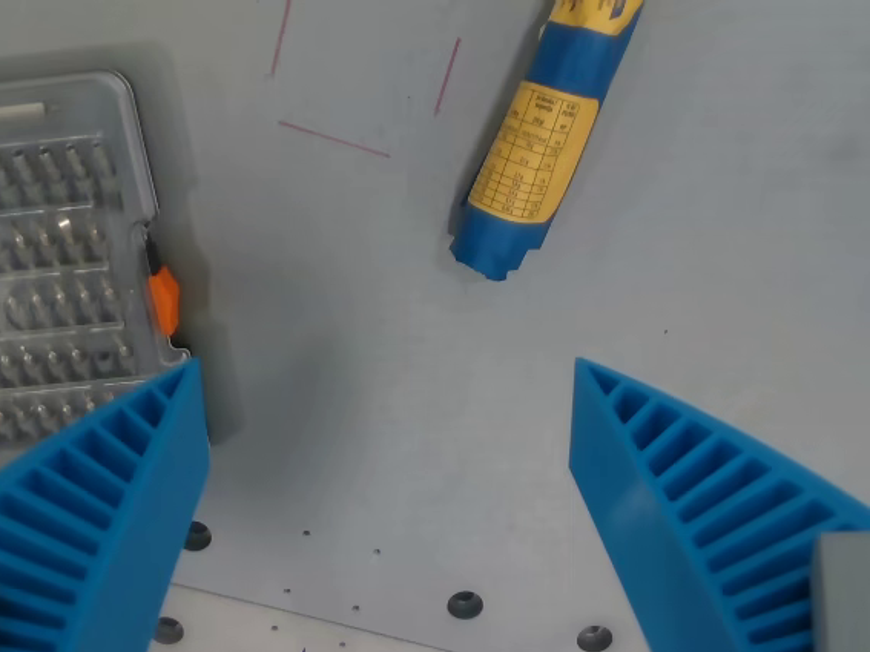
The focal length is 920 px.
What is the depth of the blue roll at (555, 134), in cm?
34.2
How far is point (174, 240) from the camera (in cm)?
38.6
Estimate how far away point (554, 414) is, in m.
0.420
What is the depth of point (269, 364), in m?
0.410
